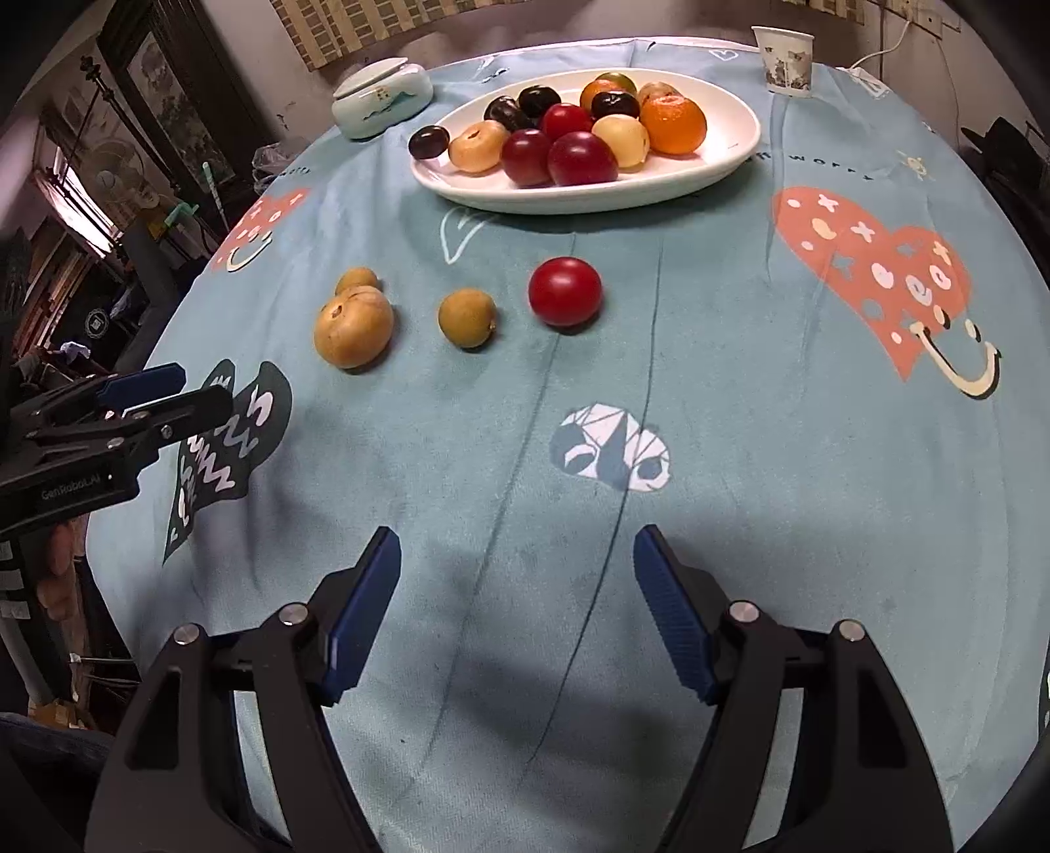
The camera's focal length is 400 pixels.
pixel of the large tan fruit: (352, 327)
pixel of the pale green lidded jar: (380, 96)
